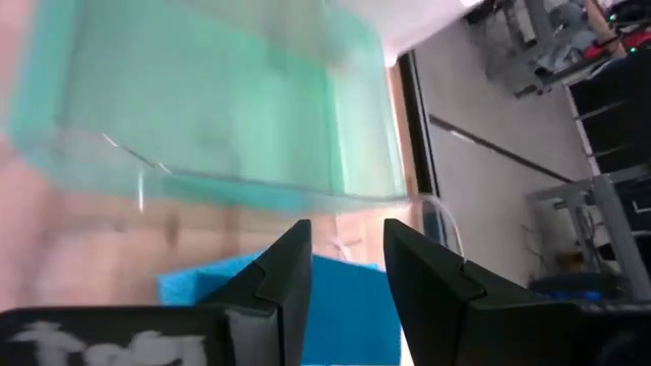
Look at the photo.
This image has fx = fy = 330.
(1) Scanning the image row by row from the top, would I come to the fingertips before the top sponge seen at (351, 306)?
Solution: yes
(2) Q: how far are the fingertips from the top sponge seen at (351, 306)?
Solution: ~13.1cm
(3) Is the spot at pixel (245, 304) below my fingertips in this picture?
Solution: yes
